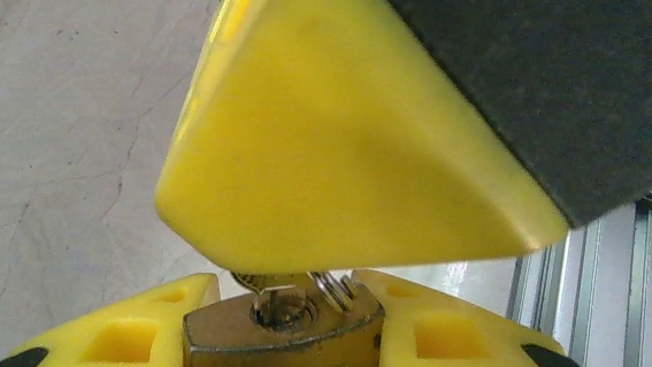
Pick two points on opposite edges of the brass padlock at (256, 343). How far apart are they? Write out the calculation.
Real size ≈ 2.8 cm
Endpoints: (184, 343), (380, 343)
Size in pixels = 380 − 184 = 196 px
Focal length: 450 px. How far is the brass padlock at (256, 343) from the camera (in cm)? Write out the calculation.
Depth = focal length × real size / size in pixels = 450 × 2.8 / 196 = 6.4 cm
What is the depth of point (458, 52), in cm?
3.2
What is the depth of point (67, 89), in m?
0.293
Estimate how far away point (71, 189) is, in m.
0.268
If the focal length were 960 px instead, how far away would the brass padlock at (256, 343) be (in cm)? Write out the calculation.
Depth = focal length × real size / size in pixels = 960 × 2.8 / 196 = 13.7 cm
